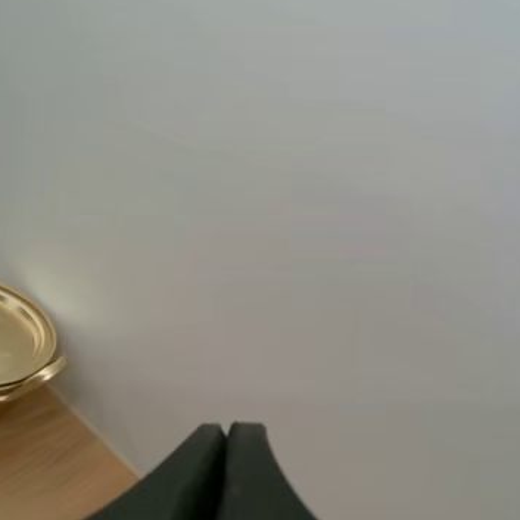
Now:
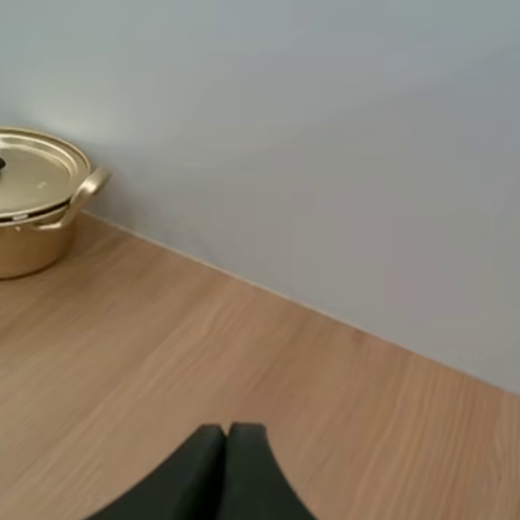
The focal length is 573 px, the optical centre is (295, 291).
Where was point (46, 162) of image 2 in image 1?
[20, 330]
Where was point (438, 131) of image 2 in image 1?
[350, 441]
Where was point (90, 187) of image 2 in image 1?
[46, 376]
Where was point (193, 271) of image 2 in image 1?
[111, 467]
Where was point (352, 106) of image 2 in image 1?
[288, 393]
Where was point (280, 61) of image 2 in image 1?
[242, 334]
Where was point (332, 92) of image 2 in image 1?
[275, 374]
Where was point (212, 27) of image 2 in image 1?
[197, 286]
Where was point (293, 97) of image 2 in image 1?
[244, 365]
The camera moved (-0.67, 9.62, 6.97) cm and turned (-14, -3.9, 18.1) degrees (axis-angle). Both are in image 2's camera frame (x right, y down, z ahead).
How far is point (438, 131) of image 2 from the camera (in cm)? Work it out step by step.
Match in image 1: (350, 441)
Lens distortion: small
With the camera's turn undone = (350, 441) rotated by (14, 3.9, -18.1) degrees = (409, 271)
Parallax in y = 271 - 131 = 140 px
Pixels from centre = 271 - 291 = -20 px
Depth = (focal length × move down - pixels from centre × move ahead) / parallax = (573 × 9.62 - (-20) × 6.97) / 140 = (5512.26 - (-139.4)) / 140 = 5651.66 / 140 = 40.4 cm
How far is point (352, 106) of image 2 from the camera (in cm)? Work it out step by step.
Match in image 1: (288, 393)
Lens distortion: small
With the camera's turn undone = (288, 393) rotated by (14, 3.9, -18.1) degrees = (336, 245)
Parallax in y = 245 - 106 = 139 px
Pixels from centre = 245 - 291 = -46 px
Depth = (focal length × move down - pixels from centre × move ahead) / parallax = (573 × 9.62 - (-46) × 6.97) / 139 = (5512.26 - (-320.62)) / 139 = 5832.88 / 139 = 42.0 cm
